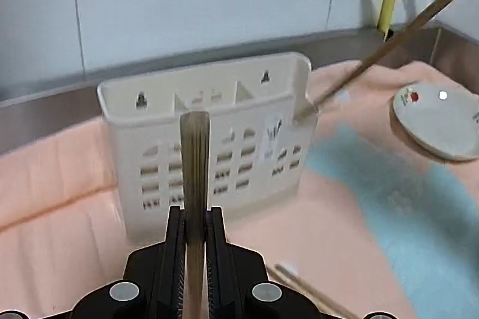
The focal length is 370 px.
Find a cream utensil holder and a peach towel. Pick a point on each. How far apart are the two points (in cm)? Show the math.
Cream utensil holder: pixel (241, 157), depth ≈ 30.8 cm
Peach towel: pixel (23, 218), depth ≈ 33.6 cm
Offset across the image ≈ 22.0 cm
Depth offset = 33.6 - 30.8 = 2.8 cm
Total distance = √(offset across the image² + depth offset²) = √(22.0² + 2.8²) = 22.2 cm
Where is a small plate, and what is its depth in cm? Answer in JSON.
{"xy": [445, 130], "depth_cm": 48.3}
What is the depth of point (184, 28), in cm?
39.5
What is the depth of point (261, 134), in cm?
30.3
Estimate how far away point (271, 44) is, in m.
0.444
